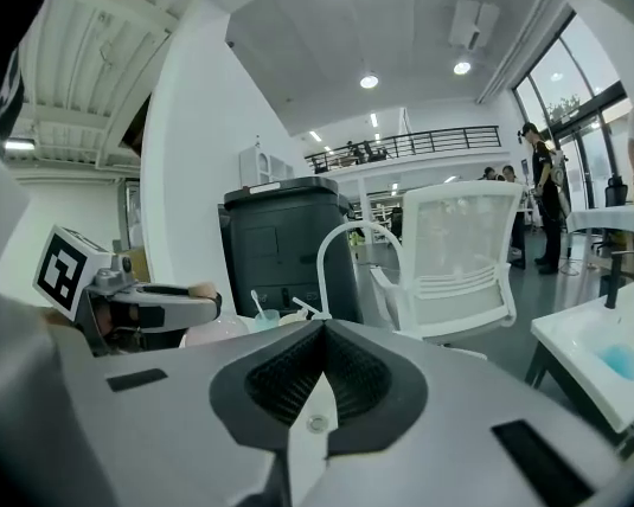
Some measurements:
the spot at (456,104) depth:
3.46 m
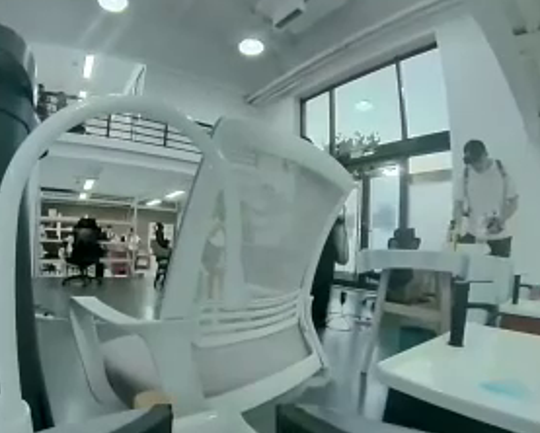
the spot at (151,63) depth:
5.35 m
